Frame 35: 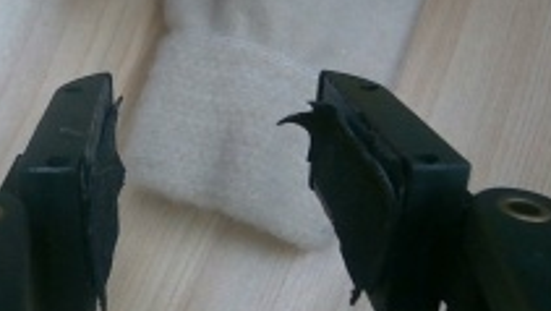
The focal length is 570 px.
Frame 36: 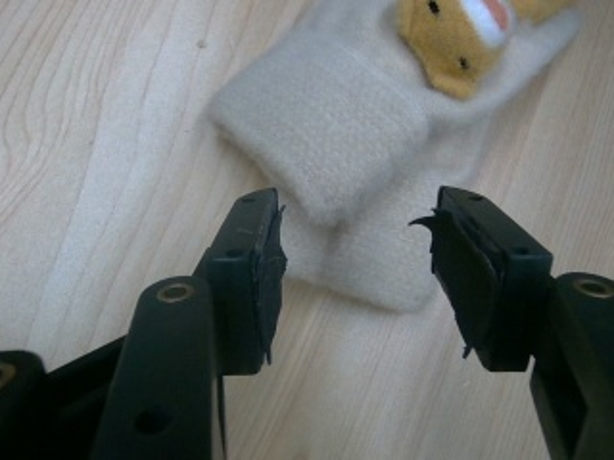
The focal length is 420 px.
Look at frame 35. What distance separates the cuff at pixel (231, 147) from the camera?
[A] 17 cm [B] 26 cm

[A] 17 cm

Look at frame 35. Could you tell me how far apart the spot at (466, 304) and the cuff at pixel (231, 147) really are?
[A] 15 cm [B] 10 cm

[B] 10 cm

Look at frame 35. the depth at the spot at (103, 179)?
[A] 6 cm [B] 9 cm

[B] 9 cm

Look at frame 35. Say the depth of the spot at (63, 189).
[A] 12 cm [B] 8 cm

[B] 8 cm

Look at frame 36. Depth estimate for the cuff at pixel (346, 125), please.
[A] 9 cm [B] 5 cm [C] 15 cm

[C] 15 cm

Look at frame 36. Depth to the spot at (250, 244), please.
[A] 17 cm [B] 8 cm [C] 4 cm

[B] 8 cm

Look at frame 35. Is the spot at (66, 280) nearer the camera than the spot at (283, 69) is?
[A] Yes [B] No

[A] Yes

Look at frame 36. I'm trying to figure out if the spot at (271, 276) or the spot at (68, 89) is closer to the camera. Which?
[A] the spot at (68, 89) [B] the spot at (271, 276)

[B] the spot at (271, 276)

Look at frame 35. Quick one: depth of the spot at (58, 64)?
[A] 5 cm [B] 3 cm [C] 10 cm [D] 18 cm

[D] 18 cm

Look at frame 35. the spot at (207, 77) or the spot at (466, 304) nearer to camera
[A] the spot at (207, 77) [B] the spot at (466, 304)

[B] the spot at (466, 304)

